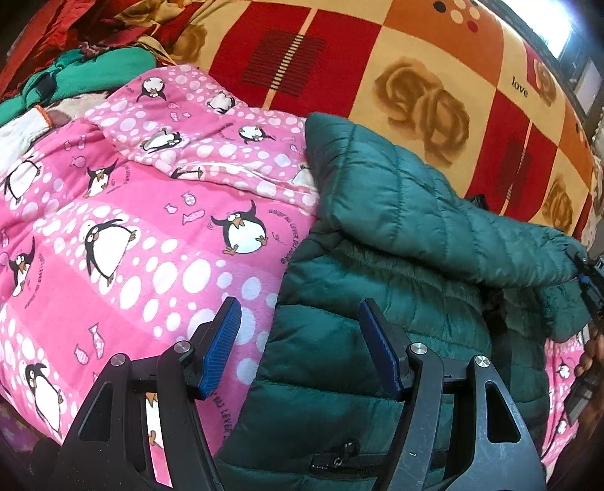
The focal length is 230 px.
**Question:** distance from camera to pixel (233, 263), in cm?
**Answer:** 15.6 centimetres

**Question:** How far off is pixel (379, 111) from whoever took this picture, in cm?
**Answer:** 32.4 centimetres

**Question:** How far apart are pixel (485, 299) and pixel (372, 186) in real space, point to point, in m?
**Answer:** 0.178 metres

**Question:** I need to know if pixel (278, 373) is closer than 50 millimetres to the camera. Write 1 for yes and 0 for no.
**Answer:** 0

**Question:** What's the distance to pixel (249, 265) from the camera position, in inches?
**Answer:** 6.2 inches

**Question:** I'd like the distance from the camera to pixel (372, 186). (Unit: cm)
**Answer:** 17.0 centimetres

